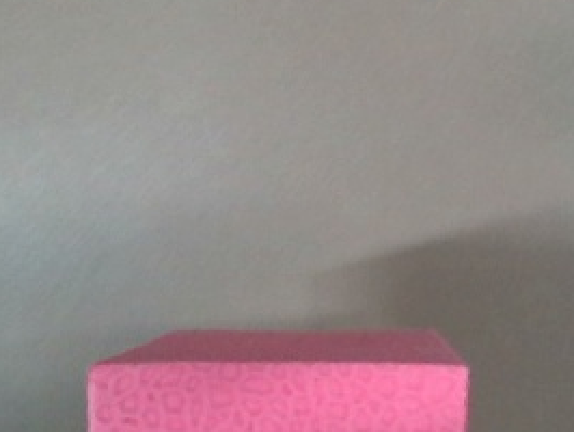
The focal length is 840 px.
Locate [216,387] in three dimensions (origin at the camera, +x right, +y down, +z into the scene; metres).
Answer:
(-0.011, 0.026, 0.130)

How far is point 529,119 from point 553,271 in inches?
1.73

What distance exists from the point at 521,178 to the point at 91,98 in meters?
0.130

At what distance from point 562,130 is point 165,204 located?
11.9 centimetres

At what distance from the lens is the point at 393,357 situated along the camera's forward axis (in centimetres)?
13.6

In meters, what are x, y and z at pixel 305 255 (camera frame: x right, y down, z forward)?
(0.006, 0.012, 0.250)

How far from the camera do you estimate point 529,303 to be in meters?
0.239

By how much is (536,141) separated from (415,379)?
126 millimetres

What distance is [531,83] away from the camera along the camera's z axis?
0.233m

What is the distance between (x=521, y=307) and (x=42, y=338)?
14.7cm

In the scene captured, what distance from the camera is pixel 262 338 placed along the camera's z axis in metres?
0.157

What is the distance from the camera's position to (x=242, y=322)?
10.07 inches

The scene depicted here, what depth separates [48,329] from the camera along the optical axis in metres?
0.267

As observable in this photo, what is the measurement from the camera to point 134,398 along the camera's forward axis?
0.430 ft

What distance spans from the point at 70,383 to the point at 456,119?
144 millimetres

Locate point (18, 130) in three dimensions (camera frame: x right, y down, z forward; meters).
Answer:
(-0.082, -0.027, 0.262)

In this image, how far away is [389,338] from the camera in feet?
0.523

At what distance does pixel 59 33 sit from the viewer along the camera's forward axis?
10.10 inches
